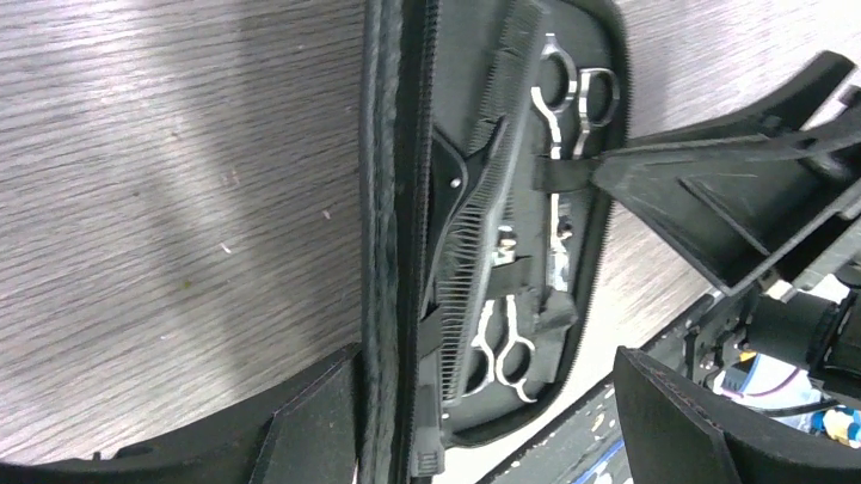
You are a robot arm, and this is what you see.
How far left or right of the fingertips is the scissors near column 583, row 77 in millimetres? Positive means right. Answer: +41
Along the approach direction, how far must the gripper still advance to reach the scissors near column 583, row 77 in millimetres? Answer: 140
